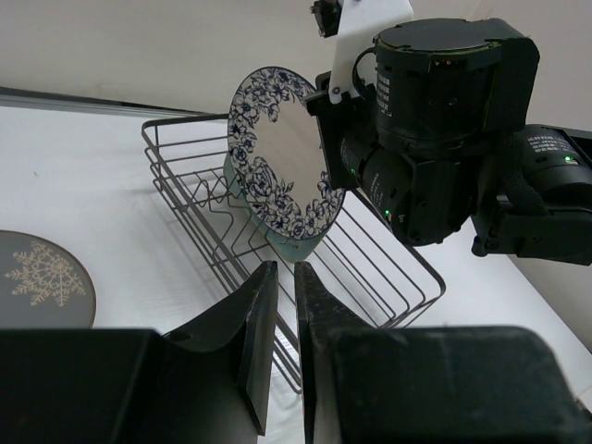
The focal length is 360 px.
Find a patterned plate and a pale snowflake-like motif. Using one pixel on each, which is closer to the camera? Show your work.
Patterned plate: at (274, 141), depth ≈ 46.6 cm
Pale snowflake-like motif: at (46, 277), depth ≈ 39.7 cm
Depths: 39.7 < 46.6
Closer: pale snowflake-like motif
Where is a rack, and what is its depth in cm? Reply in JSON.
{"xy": [389, 291], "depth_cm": 59.4}
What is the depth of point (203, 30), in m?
0.636
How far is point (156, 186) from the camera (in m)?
0.557
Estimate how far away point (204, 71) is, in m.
0.693
